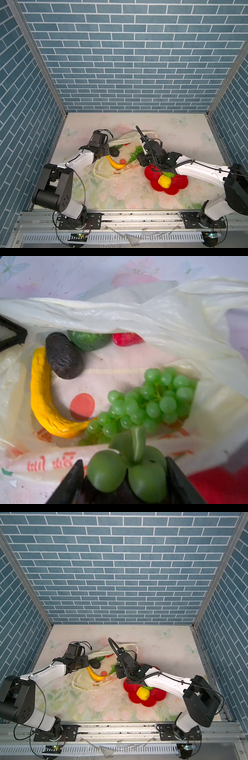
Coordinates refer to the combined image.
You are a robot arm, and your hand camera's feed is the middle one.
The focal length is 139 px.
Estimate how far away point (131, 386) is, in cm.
23.2
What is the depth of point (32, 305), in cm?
14.1
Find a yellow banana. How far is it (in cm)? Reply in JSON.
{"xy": [40, 401], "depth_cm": 21.4}
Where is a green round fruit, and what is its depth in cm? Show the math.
Pixel: (88, 340)
Endpoints: (70, 340), (108, 344)
Apparent size = sqrt((108 - 70)^2 + (344 - 340)^2) = 38 px
Physical size ≈ 6.4 cm
Distance = focal length * physical size / apparent size = 139 * 6.4 / 38 = 23.4 cm
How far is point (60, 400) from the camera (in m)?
0.245
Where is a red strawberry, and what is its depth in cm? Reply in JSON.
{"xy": [126, 339], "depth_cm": 23.2}
